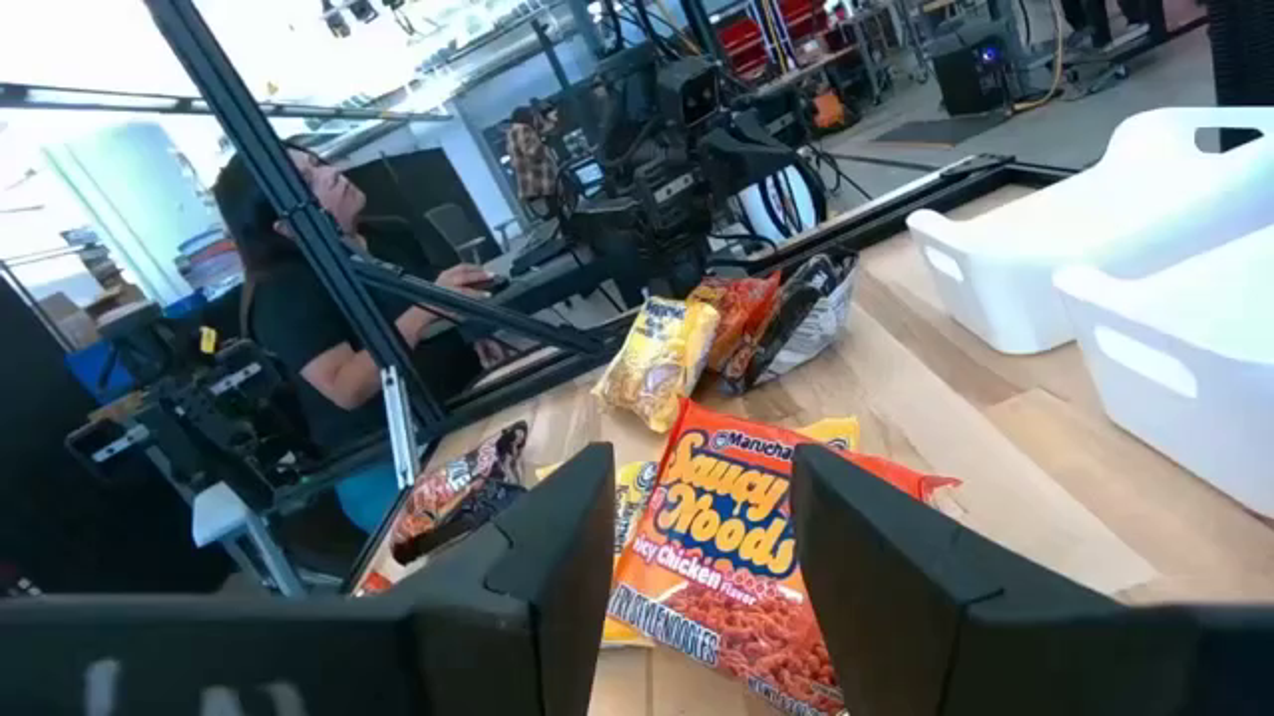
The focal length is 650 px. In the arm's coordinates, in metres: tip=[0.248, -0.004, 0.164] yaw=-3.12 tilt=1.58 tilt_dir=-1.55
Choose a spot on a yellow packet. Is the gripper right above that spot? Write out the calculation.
Yellow packet: at (647, 380)
Going straight down, the gripper lands: below the picture
Error right in the picture ≈ -0.075 m
Error up in the picture ≈ 0.415 m
Picture right, in the arm's axes = (cos(yaw), sin(yaw)) = (cos(-3.12), sin(-3.12)) = (-1.000, -0.022)
Picture up, in the arm's axes = (-sin(yaw), cos(yaw)) = (0.022, -1.000)
Move = error right · picture right + error up · picture up = -0.075 · (-1.000, -0.022) + 0.415 · (0.022, -1.000) = (0.084, -0.413) m
New position = tip + move = (0.248, -0.004) + (0.084, -0.413) = (0.332, -0.417) m
Length of the move = √(0.084² + (-0.413)²) = 0.421 m
Lined up (within 0.02 m)? 0.421 ≥ 0.02, so no
